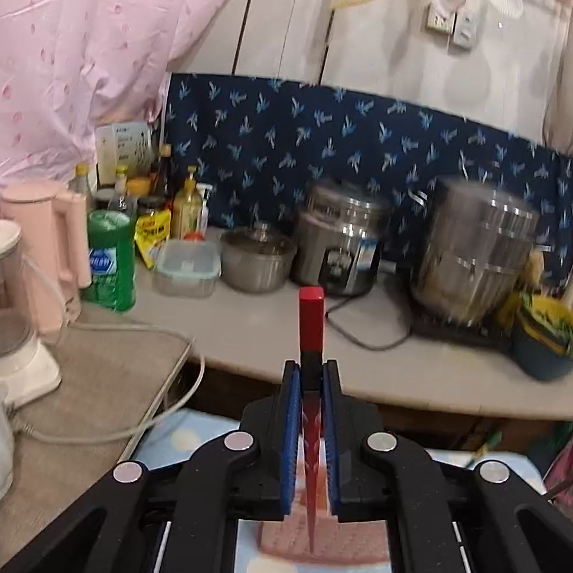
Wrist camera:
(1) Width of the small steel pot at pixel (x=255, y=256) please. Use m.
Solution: 0.176
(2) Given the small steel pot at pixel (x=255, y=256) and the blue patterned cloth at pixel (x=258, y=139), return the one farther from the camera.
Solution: blue patterned cloth
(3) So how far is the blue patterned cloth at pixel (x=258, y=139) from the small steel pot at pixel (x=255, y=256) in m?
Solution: 0.445
